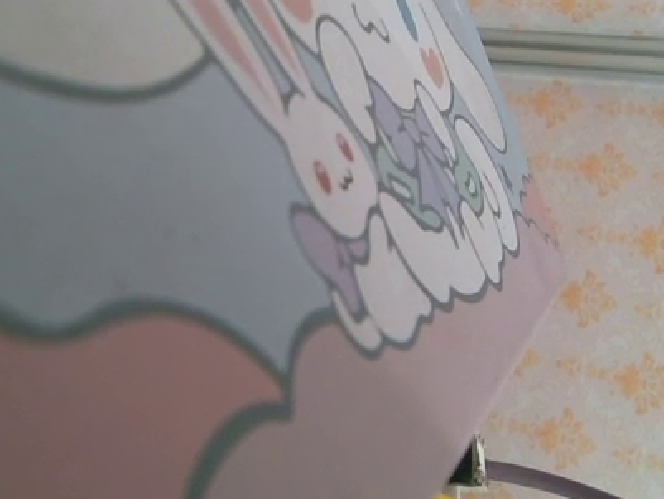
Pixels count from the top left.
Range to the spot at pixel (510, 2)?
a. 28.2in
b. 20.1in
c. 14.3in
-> a. 28.2in
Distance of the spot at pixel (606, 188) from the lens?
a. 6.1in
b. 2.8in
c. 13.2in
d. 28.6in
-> d. 28.6in
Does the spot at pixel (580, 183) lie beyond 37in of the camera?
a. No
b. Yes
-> a. No
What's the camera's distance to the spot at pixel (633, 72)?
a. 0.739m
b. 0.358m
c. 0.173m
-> a. 0.739m
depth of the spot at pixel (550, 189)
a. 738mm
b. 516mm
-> a. 738mm
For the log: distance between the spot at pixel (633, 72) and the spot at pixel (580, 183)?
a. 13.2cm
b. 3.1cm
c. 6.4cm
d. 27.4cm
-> a. 13.2cm
